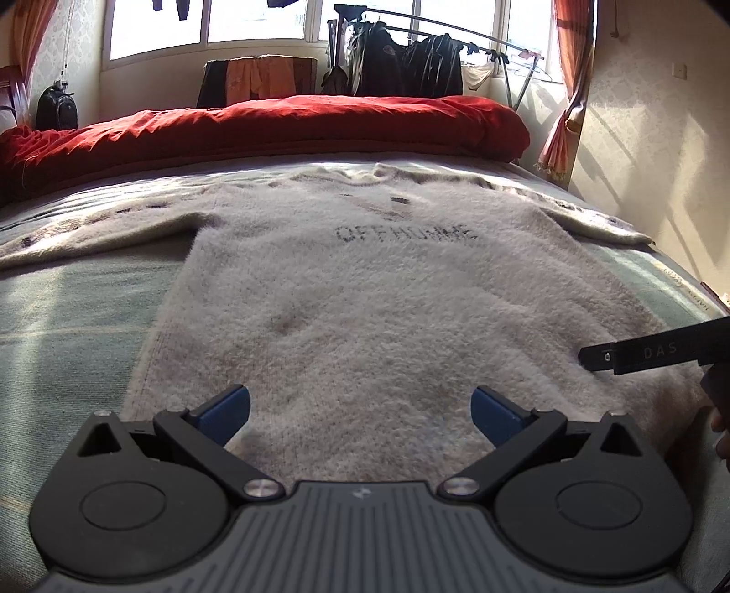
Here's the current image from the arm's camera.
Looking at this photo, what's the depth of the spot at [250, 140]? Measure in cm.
72.2
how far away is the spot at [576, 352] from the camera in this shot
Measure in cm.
20.9
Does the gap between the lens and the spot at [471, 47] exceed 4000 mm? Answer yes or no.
no
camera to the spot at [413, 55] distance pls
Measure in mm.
1789
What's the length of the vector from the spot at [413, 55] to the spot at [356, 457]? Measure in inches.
95.5
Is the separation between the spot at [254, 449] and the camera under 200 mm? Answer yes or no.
yes
